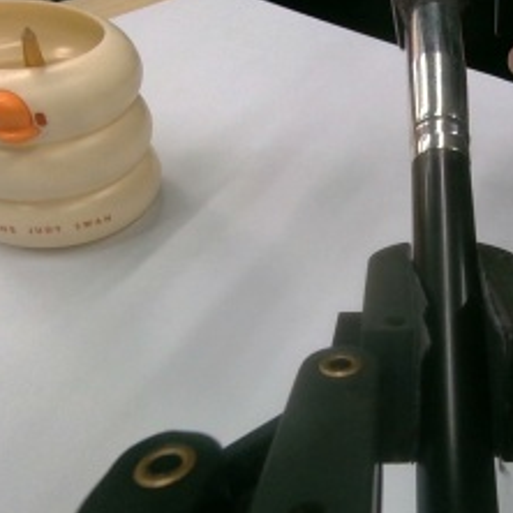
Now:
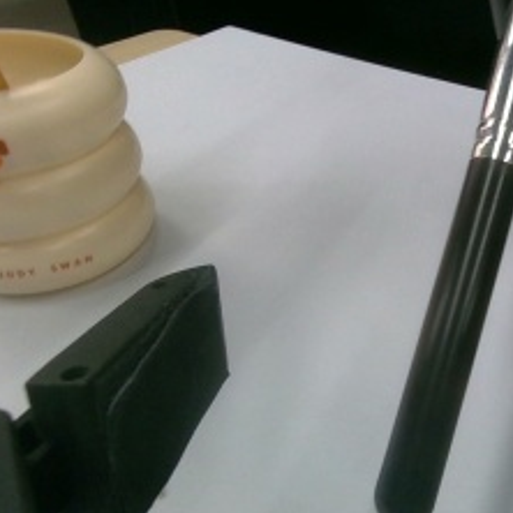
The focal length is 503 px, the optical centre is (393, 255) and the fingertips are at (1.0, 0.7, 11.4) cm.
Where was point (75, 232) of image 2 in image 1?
[94, 194]
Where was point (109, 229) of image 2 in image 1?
[124, 192]
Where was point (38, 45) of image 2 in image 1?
[56, 15]
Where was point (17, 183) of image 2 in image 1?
[49, 150]
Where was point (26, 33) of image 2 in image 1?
[40, 3]
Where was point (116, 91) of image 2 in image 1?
[134, 66]
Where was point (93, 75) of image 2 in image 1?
[115, 51]
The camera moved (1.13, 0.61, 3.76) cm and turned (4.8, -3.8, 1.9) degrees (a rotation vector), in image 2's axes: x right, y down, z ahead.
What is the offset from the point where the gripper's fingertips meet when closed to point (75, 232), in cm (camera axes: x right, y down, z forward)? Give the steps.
In image 1: (94, 194)
Lens distortion: small
With the camera's turn undone = (94, 194) rotated by (-4.8, 3.8, -1.9) degrees = (138, 247)
Shift in x = 138 - 75 = 63 px
Pixels from centre = 138 - 393 = -255 px
Depth = (focal length * move right - pixels from centre * move ahead) / shift = (503 * 1.13 - (-255) * 3.76) / 63 = (568.39 - (-958.8)) / 63 = 1527.19 / 63 = 24.2 cm
Right of the camera = (x - centre x) * depth / focal length = (75 - 393) * 24.2 / 503 = -15.3 cm
Down from the camera = (y - centre y) * depth / focal length = (232 - 255) * 24.2 / 503 = -1.1 cm
From the fingertips = (right, down, depth) - fingertips = (-15.3, -1.1, 24.2) - (1.0, 0.7, 11.4) = (-16.3, -1.8, 12.8) cm
Is that point where the fingertips would close? no
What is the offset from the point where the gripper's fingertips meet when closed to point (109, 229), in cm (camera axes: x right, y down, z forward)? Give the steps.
In image 1: (124, 192)
Lens distortion: small
With the camera's turn undone = (124, 192) rotated by (-4.8, 3.8, -1.9) degrees = (166, 244)
Shift in x = 166 - 109 = 57 px
Pixels from centre = 166 - 393 = -227 px
Depth = (focal length * move right - pixels from centre * move ahead) / shift = (503 * 1.13 - (-227) * 3.76) / 57 = (568.39 - (-853.52)) / 57 = 1421.91 / 57 = 24.9 cm
Right of the camera = (x - centre x) * depth / focal length = (109 - 393) * 24.9 / 503 = -14.1 cm
Down from the camera = (y - centre y) * depth / focal length = (229 - 255) * 24.9 / 503 = -1.3 cm
From the fingertips = (right, down, depth) - fingertips = (-14.1, -1.3, 24.9) - (1.0, 0.7, 11.4) = (-15.1, -2.0, 13.5) cm
Is that point where the fingertips would close? no
